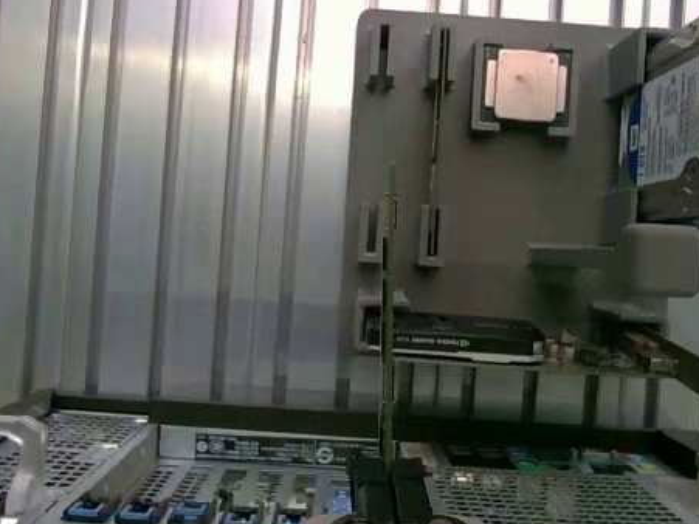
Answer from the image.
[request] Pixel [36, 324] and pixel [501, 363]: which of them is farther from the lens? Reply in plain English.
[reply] Between pixel [501, 363] and pixel [36, 324], the one that lies farther from the camera is pixel [36, 324].
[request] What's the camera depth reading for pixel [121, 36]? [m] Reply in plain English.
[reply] Measured from the camera, pixel [121, 36] is 0.385 metres away.
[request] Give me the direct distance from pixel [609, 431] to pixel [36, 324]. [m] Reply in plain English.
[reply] Measured point to point, pixel [609, 431] and pixel [36, 324] are 0.364 metres apart.
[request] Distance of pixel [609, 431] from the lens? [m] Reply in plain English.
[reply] Seen from the camera, pixel [609, 431] lies at a depth of 0.374 metres.
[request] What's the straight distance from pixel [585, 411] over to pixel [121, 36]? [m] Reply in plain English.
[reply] A string stretched from pixel [585, 411] to pixel [121, 36] would measure 0.381 metres.
